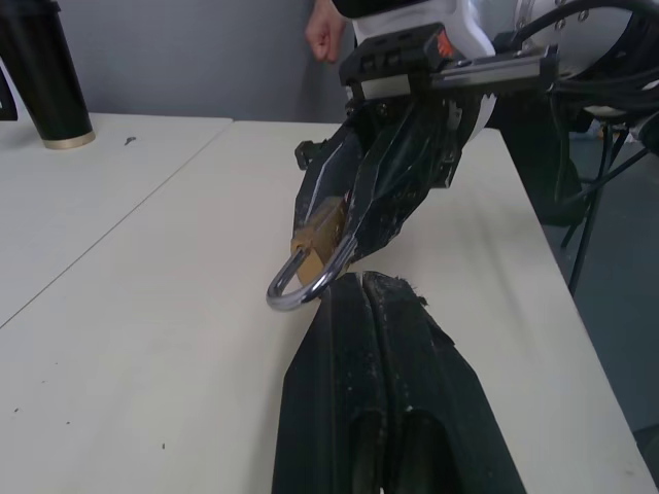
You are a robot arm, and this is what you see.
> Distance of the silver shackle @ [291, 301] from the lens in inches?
About 4.2 in
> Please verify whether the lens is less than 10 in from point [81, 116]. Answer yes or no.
No
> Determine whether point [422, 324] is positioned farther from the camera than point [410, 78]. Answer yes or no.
No
